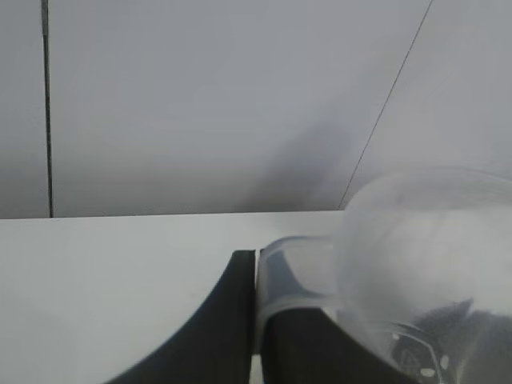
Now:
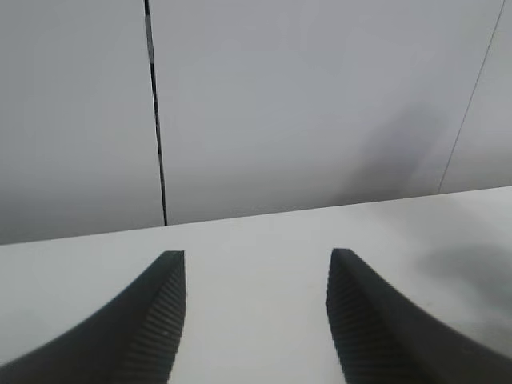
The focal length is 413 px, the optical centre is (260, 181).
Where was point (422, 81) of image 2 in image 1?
[332, 96]
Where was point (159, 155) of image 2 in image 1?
[48, 141]
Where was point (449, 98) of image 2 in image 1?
[356, 116]
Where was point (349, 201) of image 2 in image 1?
[255, 206]
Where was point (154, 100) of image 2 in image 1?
[45, 80]
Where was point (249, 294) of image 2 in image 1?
[127, 300]
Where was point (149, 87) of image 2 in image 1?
[38, 65]
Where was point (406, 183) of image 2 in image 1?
[312, 194]
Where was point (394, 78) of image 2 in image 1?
[305, 90]
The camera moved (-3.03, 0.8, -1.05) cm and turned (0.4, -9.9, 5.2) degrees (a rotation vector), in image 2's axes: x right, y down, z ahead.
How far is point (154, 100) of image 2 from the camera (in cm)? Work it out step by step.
Match in image 1: (45, 80)
Lens distortion: small
With the camera's turn undone = (45, 80) rotated by (-0.4, 9.9, -5.2) degrees = (122, 105)
Disparity in x = 122 − 154 = -32 px
Pixels from centre = 122 − 260 = -138 px
Depth = (focal length × move right − pixels from centre × move ahead) ÷ disparity = (413 × (-3.03) − (-138) × (-1.05)) ÷ (-32) = (-1251.39 − 144.9) ÷ (-32) = -1396.29 ÷ (-32) = 43.6 cm
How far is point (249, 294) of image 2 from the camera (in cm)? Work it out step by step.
Match in image 1: (127, 300)
Lens distortion: small
With the camera's turn undone = (127, 300) rotated by (-0.4, 9.9, -5.2) degrees = (213, 307)
Disparity in x = 213 − 249 = -36 px
Pixels from centre = 213 − 260 = -47 px
Depth = (focal length × move right − pixels from centre × move ahead) ÷ disparity = (413 × (-3.03) − (-47) × (-1.05)) ÷ (-36) = (-1251.39 − 49.35) ÷ (-36) = -1300.74 ÷ (-36) = 36.1 cm
